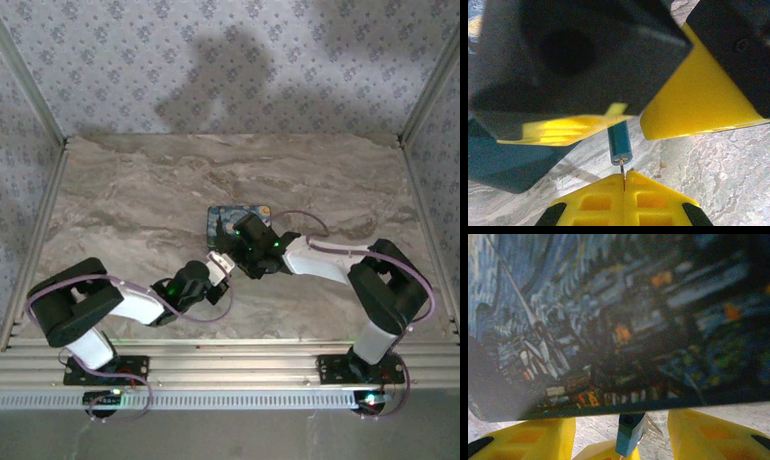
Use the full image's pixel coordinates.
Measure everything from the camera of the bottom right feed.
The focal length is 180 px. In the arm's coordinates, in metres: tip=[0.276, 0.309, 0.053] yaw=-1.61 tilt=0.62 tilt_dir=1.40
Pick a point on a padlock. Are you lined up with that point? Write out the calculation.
Padlock: at (629, 433)
Spot straight below the gripper: (621, 416)
Offset right in the picture ≈ 0.008 m
Offset up in the picture ≈ -0.002 m
Picture right, in the arm's axes = (cos(yaw), sin(yaw)) = (cos(-1.61), sin(-1.61)) = (-0.039, -0.999)
Picture up, in the arm's axes = (-sin(yaw), cos(yaw)) = (0.999, -0.039)
Move = offset right × picture right + offset up × picture up = 0.008 × (-0.039, -0.999) + (-0.002) × (0.999, -0.039) = (-0.002, -0.008) m
Target = tip + move = (0.276, 0.309) + (-0.002, -0.008) = (0.274, 0.301) m
Length of the move = √((-0.002)² + (-0.008)²) = 0.008 m
Lined up (within 0.02 m)? 0.008 < 0.02, so yes
